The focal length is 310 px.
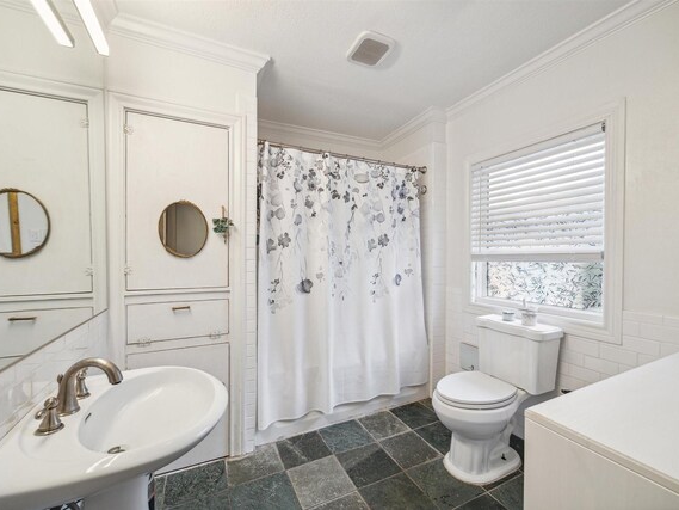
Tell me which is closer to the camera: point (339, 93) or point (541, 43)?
point (541, 43)

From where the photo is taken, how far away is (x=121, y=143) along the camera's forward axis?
1.60 m

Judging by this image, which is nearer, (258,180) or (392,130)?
(258,180)

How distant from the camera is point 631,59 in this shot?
1.46 meters

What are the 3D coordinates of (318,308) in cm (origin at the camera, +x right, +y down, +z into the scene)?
(-14, 37, 214)

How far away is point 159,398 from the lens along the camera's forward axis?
4.10 ft

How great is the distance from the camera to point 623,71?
149 centimetres

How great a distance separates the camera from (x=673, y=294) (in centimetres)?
132

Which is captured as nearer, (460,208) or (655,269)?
(655,269)

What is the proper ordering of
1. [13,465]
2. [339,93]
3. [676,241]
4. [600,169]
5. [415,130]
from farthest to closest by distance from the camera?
1. [415,130]
2. [339,93]
3. [600,169]
4. [676,241]
5. [13,465]

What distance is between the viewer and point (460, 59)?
184cm

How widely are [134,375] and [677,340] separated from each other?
2.29m

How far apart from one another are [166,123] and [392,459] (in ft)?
7.55

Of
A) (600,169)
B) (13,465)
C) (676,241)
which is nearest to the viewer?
(13,465)

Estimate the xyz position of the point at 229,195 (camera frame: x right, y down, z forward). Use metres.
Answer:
(-0.64, -0.35, 1.82)

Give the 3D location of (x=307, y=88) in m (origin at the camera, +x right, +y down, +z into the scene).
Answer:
(-0.23, -1.18, 2.19)

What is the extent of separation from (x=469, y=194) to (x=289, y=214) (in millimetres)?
1354

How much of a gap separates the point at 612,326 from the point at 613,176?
2.48 ft

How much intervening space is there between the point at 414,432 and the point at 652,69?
237 cm

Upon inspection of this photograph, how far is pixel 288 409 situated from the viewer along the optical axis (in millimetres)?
2045

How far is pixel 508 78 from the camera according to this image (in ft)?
6.50

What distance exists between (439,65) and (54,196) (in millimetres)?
2076

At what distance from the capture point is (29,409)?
931 millimetres
